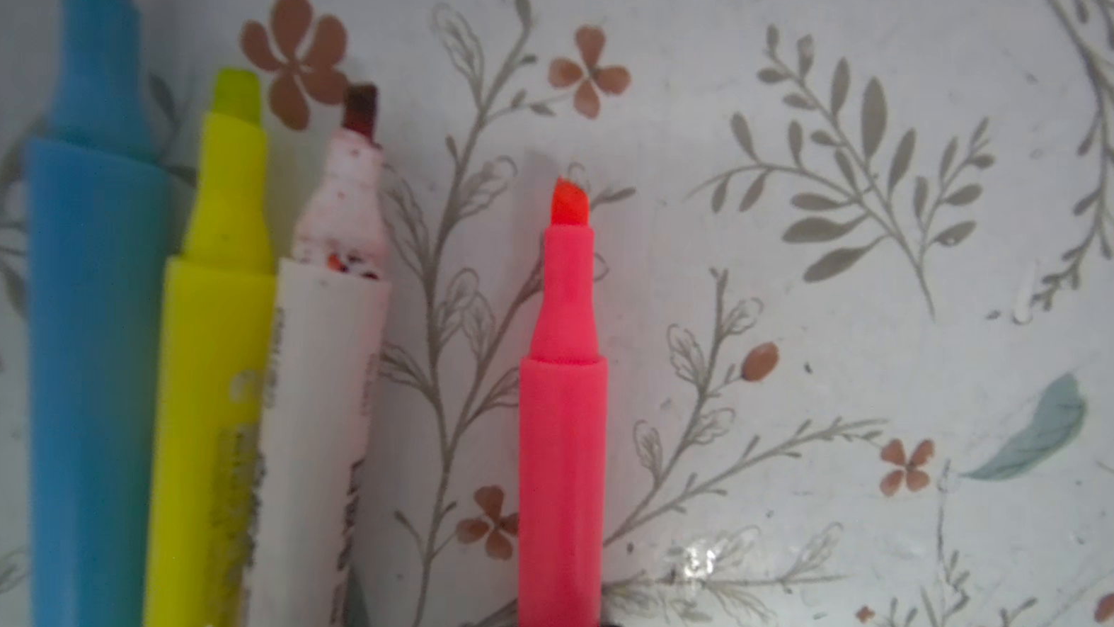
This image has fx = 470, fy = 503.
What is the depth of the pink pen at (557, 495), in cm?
7.9
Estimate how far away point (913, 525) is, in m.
0.10
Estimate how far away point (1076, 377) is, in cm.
9.5
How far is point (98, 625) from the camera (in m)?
0.08
